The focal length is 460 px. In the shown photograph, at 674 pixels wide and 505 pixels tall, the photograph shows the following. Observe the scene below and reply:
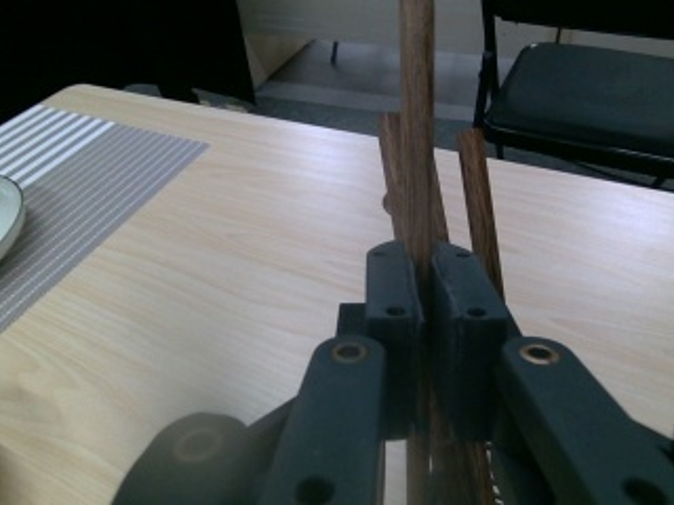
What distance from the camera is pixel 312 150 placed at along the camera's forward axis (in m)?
0.488

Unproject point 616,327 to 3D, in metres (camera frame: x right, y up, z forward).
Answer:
(0.192, -0.051, 0.297)

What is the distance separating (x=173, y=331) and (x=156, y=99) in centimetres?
38.4

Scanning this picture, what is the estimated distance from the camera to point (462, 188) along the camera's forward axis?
1.358ft

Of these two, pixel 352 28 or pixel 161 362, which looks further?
pixel 352 28

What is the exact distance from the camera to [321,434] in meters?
0.056

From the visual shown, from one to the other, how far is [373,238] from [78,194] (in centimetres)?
31.8

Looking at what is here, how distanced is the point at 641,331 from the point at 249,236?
12.38 inches

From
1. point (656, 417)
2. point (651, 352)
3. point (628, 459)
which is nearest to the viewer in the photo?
point (628, 459)

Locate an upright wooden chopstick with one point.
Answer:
(418,127)

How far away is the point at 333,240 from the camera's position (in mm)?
392

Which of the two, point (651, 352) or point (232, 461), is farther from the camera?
point (651, 352)

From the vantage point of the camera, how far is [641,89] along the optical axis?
867 mm

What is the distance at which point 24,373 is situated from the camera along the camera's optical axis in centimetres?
34.9

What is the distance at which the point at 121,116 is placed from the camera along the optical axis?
23.40 inches

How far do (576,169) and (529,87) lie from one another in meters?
0.492

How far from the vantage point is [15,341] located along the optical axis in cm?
37.0

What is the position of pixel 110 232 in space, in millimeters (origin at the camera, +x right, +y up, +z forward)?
(-209, 19, 444)
